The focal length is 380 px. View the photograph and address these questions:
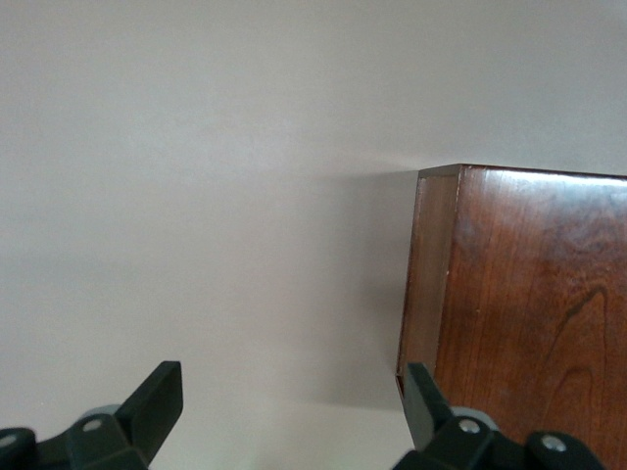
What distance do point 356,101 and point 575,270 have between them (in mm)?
374

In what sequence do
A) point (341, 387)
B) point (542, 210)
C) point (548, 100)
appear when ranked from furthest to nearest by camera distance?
point (341, 387)
point (548, 100)
point (542, 210)

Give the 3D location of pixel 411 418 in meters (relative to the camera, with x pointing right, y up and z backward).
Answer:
(0.034, -0.065, -0.137)

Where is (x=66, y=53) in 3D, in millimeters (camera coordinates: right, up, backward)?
(-399, 297, -600)

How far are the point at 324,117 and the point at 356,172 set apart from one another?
0.099 meters

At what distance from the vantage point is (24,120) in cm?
62.0

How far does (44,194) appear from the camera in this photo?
2.084 feet

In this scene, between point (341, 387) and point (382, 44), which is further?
point (341, 387)

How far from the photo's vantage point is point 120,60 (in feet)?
1.957

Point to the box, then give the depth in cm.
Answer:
(529,313), 39.8 cm

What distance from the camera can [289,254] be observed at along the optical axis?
0.623 meters

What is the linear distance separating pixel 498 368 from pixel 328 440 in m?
0.378

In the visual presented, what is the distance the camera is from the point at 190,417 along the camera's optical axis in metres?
0.677

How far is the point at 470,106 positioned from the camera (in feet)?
1.881

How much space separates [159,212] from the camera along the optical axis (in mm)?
627

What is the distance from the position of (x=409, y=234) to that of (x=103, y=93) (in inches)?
21.27

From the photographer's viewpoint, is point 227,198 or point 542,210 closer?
point 542,210

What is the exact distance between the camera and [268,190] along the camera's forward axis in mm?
611
